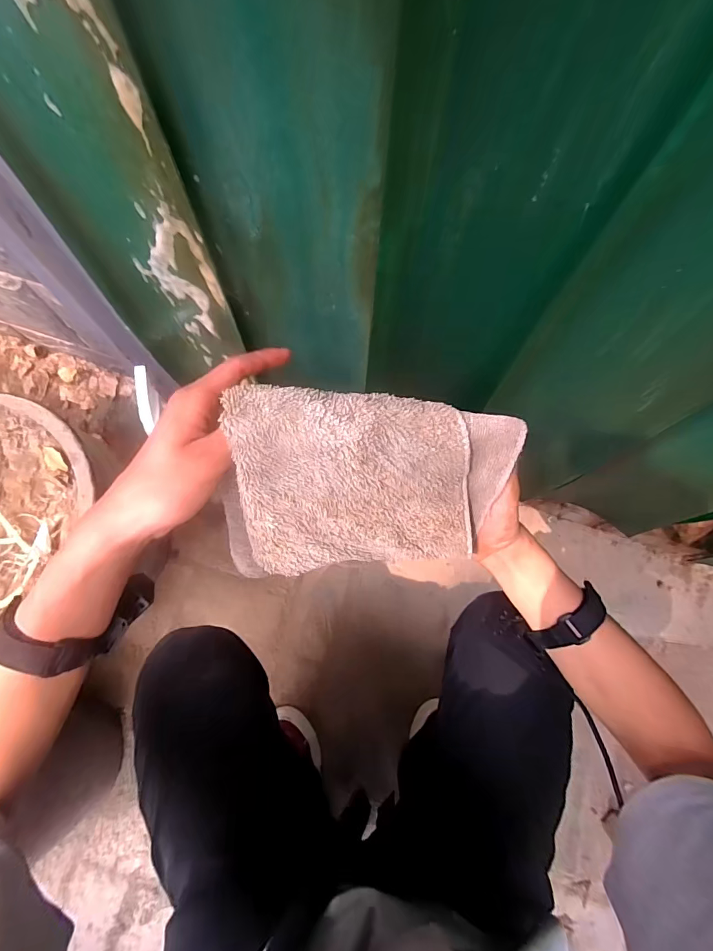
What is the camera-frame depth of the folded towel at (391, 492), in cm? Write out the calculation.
Opposite edges: (220, 420), (524, 446)
True span across the view ≈ 22.8 cm
Span in pixels = √((524 - 220)² + (446 - 420)²) = 305 px
Focal length ≈ 410 px
Distance = focal length · true span / span in pixels = 410 · 22.8 / 305 = 30.6 cm
